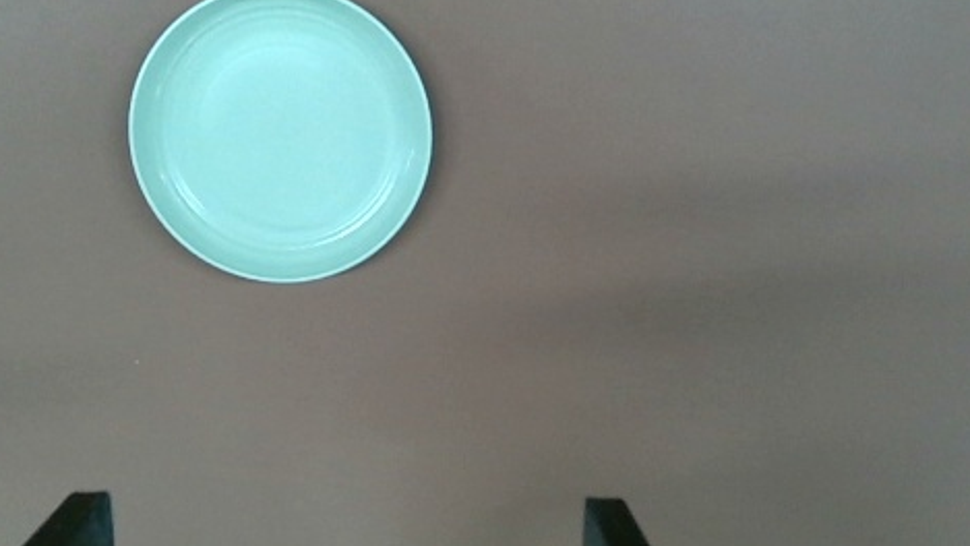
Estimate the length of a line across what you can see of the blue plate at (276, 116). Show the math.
Actual size ≈ 19.9 cm
Edge pixels: (129, 133), (431, 133)
Apparent size = 431 − 129 = 302 px
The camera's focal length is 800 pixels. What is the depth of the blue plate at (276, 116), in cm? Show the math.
Depth = focal length × actual size / apparent size = 800 × 19.9 / 302 = 52.7 cm
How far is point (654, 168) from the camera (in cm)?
57.1
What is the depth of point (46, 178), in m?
0.55
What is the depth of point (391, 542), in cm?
63.5
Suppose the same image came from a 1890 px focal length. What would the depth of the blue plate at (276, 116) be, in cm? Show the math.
Depth = focal length × actual size / apparent size = 1890 × 19.9 / 302 = 124.5 cm
